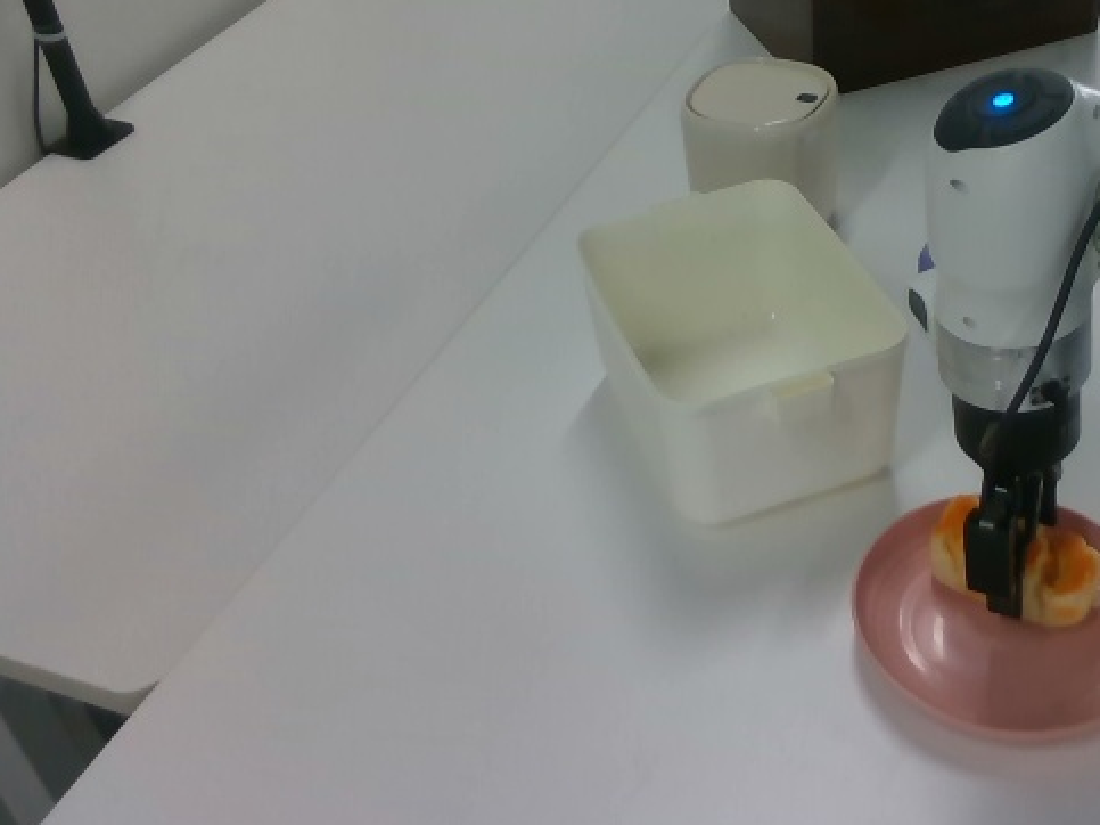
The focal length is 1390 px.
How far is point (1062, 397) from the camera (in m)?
0.757
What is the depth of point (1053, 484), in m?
0.914
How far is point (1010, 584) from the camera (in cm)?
82.8
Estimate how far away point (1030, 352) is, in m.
0.744
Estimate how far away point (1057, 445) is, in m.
0.801
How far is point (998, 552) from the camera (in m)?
0.807
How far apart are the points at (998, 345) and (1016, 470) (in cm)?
10.0
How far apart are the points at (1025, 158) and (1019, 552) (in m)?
0.279
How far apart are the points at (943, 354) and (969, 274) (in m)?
0.074
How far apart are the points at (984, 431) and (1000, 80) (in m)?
0.207
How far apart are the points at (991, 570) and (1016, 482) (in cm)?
5.5
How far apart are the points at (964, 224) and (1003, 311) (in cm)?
5.8
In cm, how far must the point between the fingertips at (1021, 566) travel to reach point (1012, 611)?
4.6
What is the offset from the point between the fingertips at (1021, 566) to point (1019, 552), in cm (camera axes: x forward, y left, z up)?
-6.9, 1.6, 2.2
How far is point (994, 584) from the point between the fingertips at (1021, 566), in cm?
8.4
